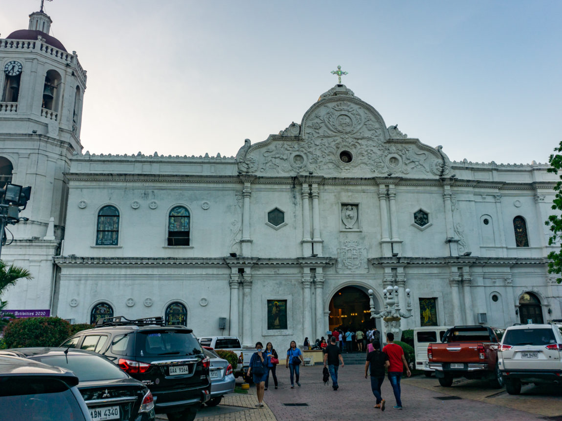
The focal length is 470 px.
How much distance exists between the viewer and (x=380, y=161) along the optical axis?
93.1ft

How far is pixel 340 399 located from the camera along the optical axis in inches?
497

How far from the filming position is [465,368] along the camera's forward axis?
42.9ft

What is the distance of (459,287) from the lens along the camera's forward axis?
88.4 ft

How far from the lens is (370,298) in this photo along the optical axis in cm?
2699

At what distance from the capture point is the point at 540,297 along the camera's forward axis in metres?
27.8

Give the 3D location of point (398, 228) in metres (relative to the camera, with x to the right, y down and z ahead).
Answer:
(6.95, 1.08, 27.66)

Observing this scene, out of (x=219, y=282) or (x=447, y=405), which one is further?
(x=219, y=282)

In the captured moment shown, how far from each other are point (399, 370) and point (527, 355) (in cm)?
321

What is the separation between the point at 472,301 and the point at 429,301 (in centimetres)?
250

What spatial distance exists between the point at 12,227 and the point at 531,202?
101ft

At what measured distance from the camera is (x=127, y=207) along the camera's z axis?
26.3m

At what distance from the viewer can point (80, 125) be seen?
102 feet

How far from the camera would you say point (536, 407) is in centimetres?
1033

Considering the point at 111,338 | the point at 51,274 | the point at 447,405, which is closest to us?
the point at 111,338

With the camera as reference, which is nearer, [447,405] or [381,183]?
[447,405]

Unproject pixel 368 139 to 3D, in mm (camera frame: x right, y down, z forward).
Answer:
(5346, -4360, 28634)

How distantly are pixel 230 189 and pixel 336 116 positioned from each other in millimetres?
7912

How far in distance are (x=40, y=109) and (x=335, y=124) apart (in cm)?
1753

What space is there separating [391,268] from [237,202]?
9560 millimetres

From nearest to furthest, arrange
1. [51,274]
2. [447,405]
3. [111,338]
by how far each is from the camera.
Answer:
[111,338], [447,405], [51,274]

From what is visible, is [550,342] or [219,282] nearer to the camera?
[550,342]

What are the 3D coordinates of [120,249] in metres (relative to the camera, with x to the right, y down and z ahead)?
(-8.74, 2.12, 25.65)
